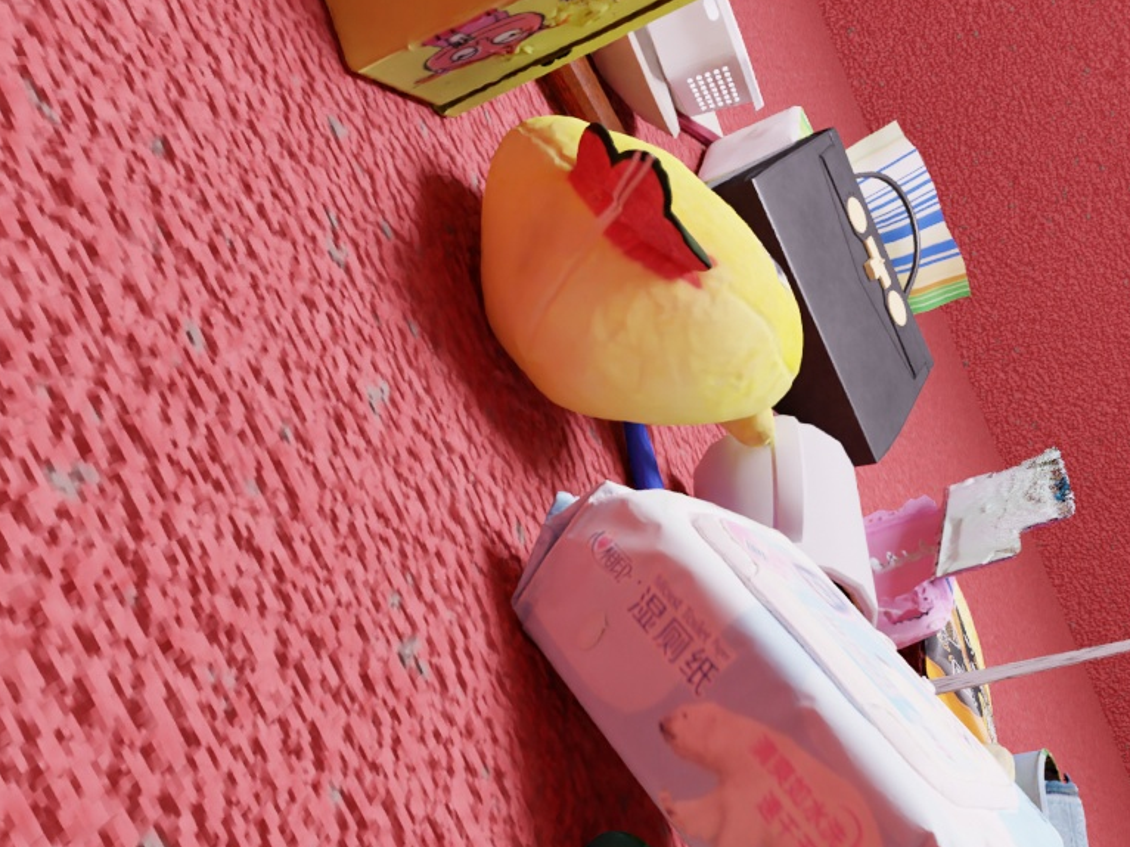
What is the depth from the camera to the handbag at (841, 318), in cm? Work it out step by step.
Opposite edges: (762, 162), (882, 459)
Actual size across the view ≈ 19.8 cm
Apparent size = √((882 − 762)² + (459 − 162)²) = 320 px
Focal length ≈ 1350 px
Depth = focal length × actual size ÷ apparent size = 1350 × 19.8 ÷ 320 = 83.5 cm
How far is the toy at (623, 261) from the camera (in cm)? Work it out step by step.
Opposite edges: (600, 125), (600, 419)
Actual size across the view ≈ 11.1 cm
Apparent size = 419 − 125 = 294 px
Depth = focal length × actual size ÷ apparent size = 1350 × 11.1 ÷ 294 = 51.0 cm
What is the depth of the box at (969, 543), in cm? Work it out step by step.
Opposite edges: (874, 584), (1074, 510)
Actual size across the view ≈ 12.4 cm
Apparent size = √((1074 − 874)² + (584 − 510)²) = 213 px
Depth = focal length × actual size ÷ apparent size = 1350 × 12.4 ÷ 213 = 78.6 cm
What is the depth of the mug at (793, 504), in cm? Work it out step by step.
Opposite edges: (694, 472), (877, 603)
Actual size across the view ≈ 9.7 cm
Apparent size = √((877 − 694)² + (603 − 472)²) = 225 px
Depth = focal length × actual size ÷ apparent size = 1350 × 9.7 ÷ 225 = 58.2 cm
